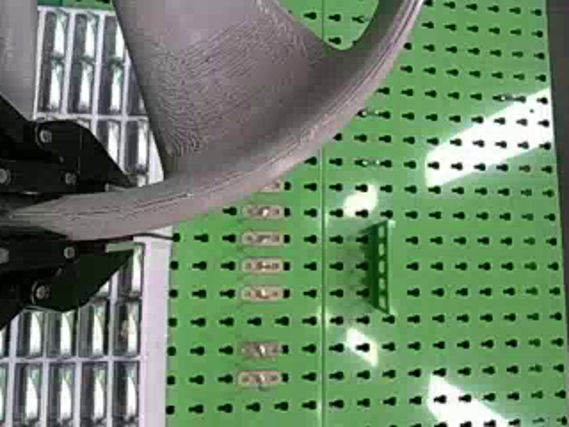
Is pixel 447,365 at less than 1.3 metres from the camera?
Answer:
Yes.
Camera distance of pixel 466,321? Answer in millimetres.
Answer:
739 millimetres.
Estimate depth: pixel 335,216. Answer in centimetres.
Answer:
73 centimetres.
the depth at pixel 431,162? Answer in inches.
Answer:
30 inches.
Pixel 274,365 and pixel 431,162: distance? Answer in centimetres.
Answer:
49 centimetres.
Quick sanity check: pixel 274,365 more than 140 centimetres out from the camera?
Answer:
No.
